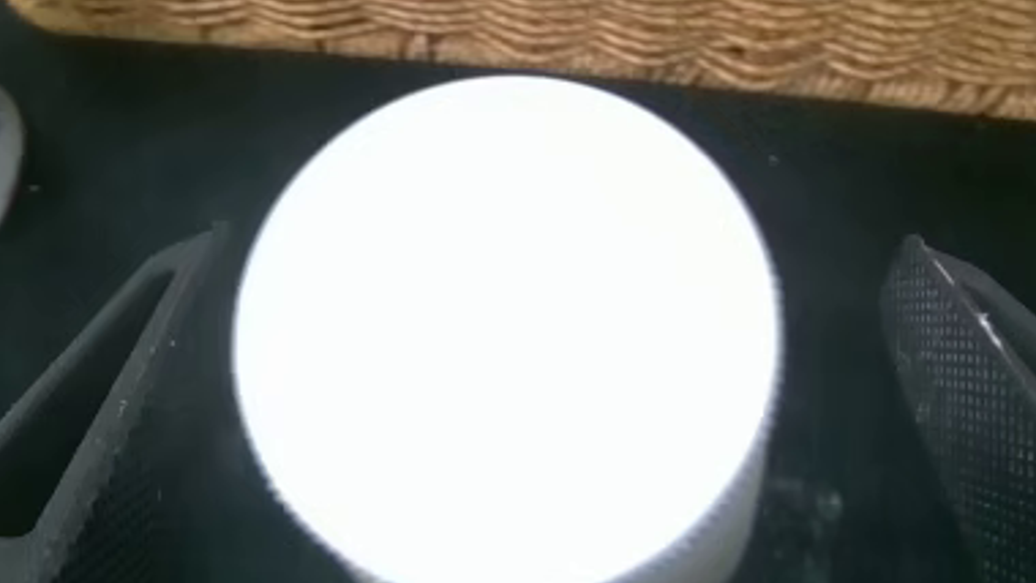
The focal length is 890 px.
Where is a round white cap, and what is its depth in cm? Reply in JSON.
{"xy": [503, 363], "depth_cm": 6.8}
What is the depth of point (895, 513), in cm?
19.1
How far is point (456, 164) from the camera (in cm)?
7.1
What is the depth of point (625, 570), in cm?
6.4
